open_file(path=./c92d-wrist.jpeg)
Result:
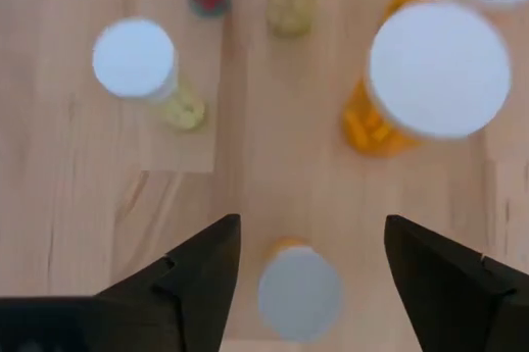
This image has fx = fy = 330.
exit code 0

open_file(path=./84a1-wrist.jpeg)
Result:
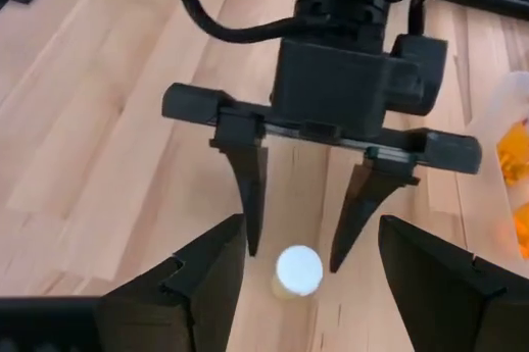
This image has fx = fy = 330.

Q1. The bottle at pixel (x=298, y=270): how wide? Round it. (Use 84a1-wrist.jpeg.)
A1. About 3 cm.

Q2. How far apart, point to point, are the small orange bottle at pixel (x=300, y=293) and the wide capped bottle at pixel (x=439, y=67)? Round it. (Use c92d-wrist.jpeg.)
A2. About 8 cm.

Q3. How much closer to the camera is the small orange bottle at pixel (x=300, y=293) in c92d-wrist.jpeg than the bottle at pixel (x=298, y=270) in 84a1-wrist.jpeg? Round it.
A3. 8 cm.

